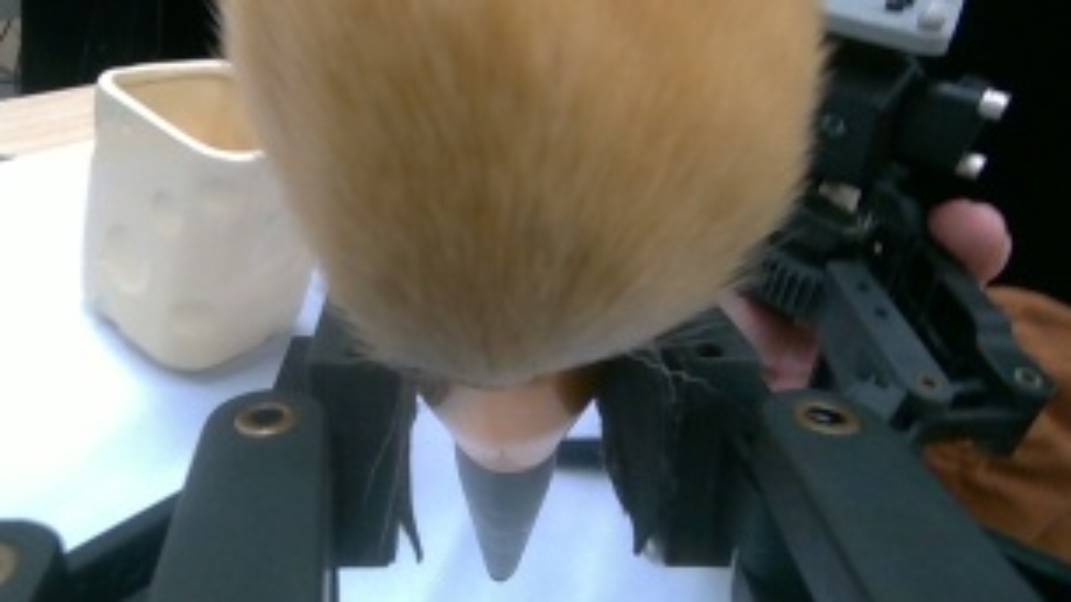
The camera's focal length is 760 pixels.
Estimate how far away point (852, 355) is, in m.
0.182
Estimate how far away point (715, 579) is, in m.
0.318
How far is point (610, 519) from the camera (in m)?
0.329
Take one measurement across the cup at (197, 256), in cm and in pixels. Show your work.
Physical size ≈ 13.4 cm
Edges: (197, 61), (197, 369)
Size in pixels = 369 − 61 = 308 px
